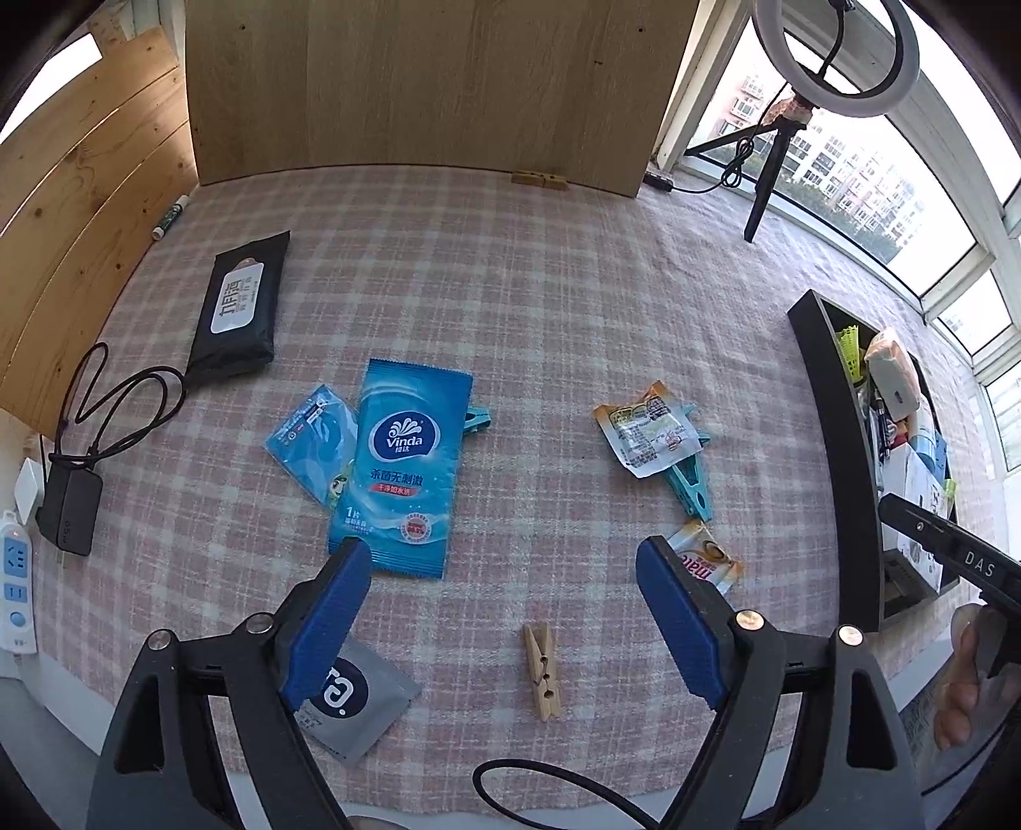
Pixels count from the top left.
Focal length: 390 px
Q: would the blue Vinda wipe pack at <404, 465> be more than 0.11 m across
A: No.
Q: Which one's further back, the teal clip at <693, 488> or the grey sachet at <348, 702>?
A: I'd go with the teal clip.
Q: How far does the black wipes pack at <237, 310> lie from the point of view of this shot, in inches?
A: 9.4 in or so.
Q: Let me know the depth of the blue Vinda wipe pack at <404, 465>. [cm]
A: Maybe 21.8 cm.
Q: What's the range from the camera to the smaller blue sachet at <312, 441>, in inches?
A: Its depth is about 8.7 in.
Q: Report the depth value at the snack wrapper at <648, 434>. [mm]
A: 248 mm from the camera.
